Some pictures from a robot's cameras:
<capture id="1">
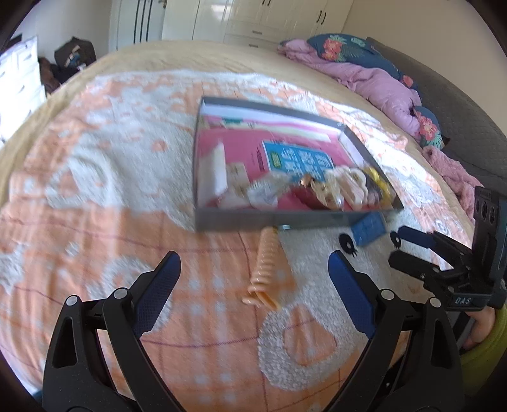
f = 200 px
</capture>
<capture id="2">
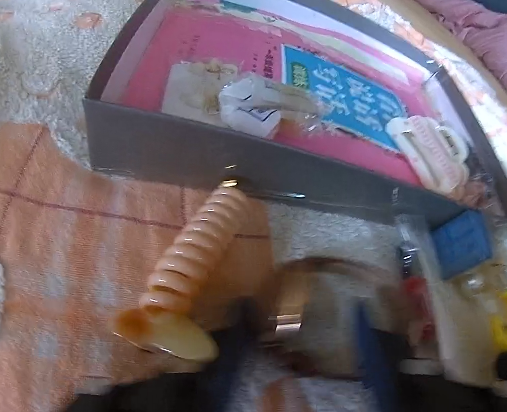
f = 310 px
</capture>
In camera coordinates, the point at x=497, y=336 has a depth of 4.6 inches.
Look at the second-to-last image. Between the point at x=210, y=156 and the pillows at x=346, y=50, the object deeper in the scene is the pillows at x=346, y=50.
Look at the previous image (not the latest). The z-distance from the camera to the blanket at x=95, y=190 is 6.6 inches.
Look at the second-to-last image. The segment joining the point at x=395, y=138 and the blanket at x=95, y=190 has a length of 30.7 inches.
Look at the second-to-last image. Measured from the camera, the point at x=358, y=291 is 2.8 inches away.
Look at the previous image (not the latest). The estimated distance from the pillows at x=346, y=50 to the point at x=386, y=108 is 18.9 inches.
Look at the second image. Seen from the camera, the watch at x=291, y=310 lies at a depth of 4.3 inches.
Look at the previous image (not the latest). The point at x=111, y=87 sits 12.3 inches from the camera.
